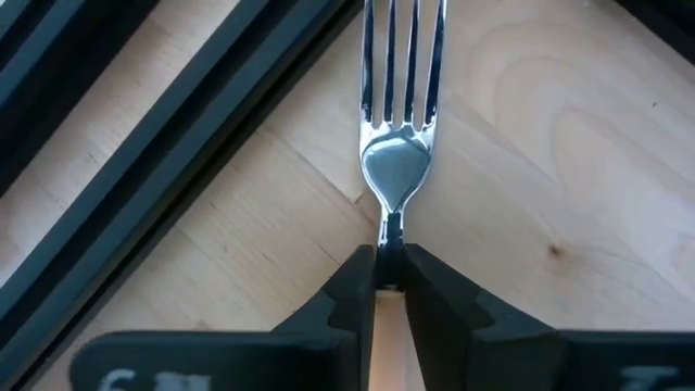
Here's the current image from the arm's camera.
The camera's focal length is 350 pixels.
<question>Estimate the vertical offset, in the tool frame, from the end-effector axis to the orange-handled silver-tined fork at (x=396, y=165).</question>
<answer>2.9cm up</answer>
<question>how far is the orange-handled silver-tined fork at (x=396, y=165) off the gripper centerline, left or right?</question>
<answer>0.4cm right</answer>
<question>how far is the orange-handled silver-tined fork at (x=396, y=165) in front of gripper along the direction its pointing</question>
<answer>about 0.6cm</answer>
